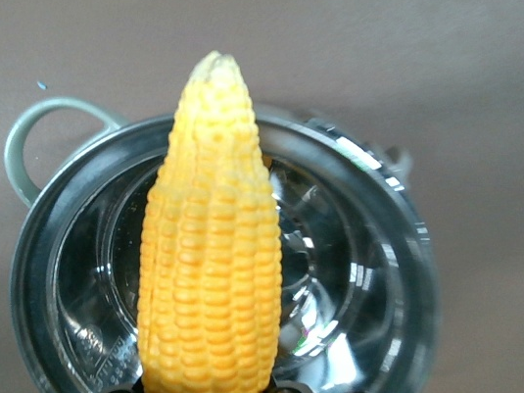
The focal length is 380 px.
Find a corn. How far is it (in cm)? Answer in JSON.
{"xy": [210, 271], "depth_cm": 10.7}
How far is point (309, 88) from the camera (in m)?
0.29
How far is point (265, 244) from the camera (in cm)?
11.4
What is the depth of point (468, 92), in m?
0.29
